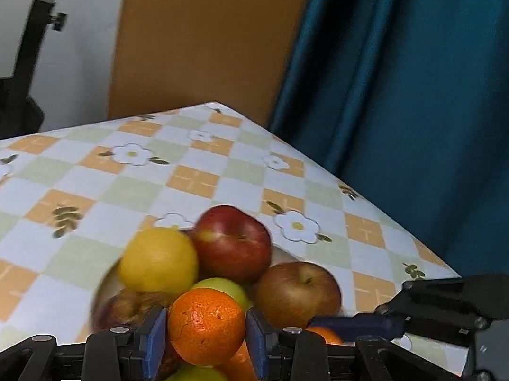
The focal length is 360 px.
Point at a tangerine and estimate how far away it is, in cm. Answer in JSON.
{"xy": [204, 323], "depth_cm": 14.2}
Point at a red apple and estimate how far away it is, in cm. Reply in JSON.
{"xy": [233, 244], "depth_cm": 25.2}
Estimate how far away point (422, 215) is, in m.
0.441
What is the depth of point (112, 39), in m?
1.022
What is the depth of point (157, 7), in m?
0.496
